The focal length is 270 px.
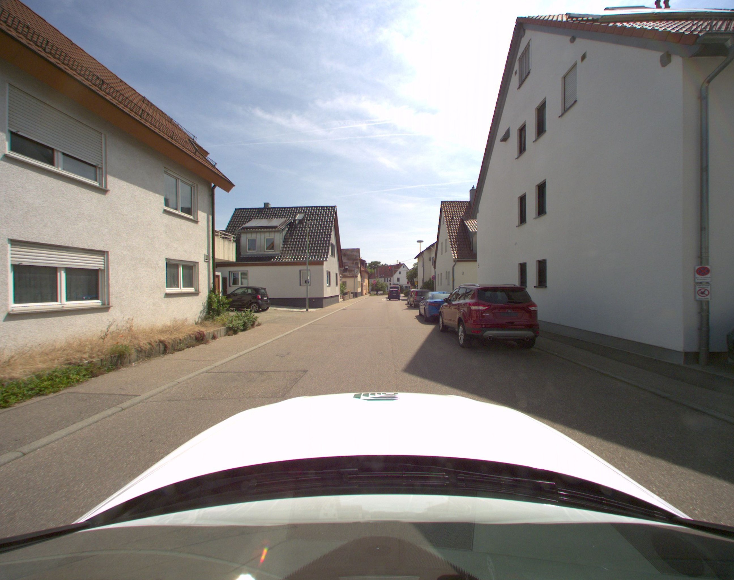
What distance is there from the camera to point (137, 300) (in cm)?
720

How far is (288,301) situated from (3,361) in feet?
62.5

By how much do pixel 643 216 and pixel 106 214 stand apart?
12.2 meters

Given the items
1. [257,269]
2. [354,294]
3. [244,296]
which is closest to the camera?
[244,296]

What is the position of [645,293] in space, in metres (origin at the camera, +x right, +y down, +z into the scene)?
(5.95, 0.12, 5.97)

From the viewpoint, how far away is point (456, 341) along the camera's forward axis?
8.00 m

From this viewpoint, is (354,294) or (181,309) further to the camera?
(354,294)

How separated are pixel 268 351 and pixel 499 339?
6.01 metres

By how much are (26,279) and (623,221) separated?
1272 cm

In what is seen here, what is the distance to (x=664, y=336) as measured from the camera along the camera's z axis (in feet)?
18.3

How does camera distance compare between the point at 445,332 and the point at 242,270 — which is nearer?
the point at 445,332

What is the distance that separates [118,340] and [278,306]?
17316 mm

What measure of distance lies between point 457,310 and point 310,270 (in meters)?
16.9

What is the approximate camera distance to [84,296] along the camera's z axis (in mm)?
6316

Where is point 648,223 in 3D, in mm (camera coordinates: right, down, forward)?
(5901, -1369, 5857)

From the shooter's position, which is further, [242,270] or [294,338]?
[242,270]

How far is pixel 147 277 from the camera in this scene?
7528 millimetres

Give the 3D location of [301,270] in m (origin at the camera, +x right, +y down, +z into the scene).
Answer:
(-5.92, -1.45, 23.12)

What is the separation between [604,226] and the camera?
7060 mm

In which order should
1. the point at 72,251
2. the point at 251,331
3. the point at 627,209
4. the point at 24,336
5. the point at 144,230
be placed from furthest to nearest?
the point at 251,331 > the point at 144,230 > the point at 627,209 > the point at 72,251 > the point at 24,336

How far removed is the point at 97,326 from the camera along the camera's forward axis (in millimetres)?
6202

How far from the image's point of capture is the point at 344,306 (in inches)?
987

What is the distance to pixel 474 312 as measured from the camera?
6694 mm
